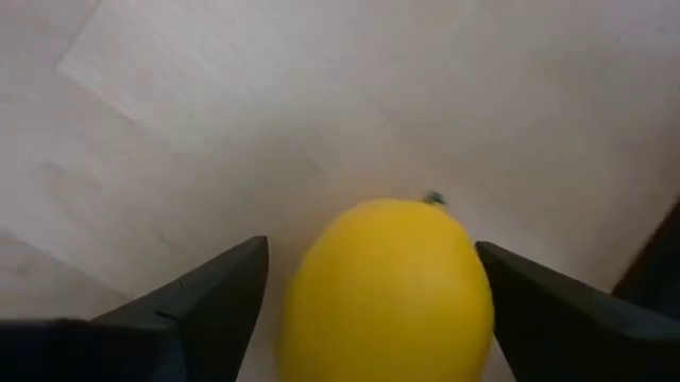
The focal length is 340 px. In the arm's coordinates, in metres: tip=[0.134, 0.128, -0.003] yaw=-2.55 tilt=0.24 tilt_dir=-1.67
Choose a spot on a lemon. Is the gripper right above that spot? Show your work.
Lemon: at (388, 292)
Spot straight below the gripper: (375, 251)
Gap right in the picture ≈ -0.006 m (as if seen from straight overhead; perspective puts the point's pixel right of the landing spot)
Gap up in the picture ≈ 0.004 m
Picture right, in the arm's axes = (cos(yaw), sin(yaw)) = (cos(-2.55), sin(-2.55)) = (-0.830, -0.558)
Picture up, in the arm's axes = (-sin(yaw), cos(yaw)) = (0.558, -0.830)
Move = gap right · picture right + gap up · picture up = -0.006 · (-0.830, -0.558) + 0.004 · (0.558, -0.830) = (0.007, 0.000) m
New position = tip + move = (0.134, 0.128) + (0.007, 0.000) = (0.141, 0.128) m
Distance to move = √(0.007² + 0.000²) = 0.007 m
Lined up (within 0.02 m)? 0.007 < 0.02, so yes
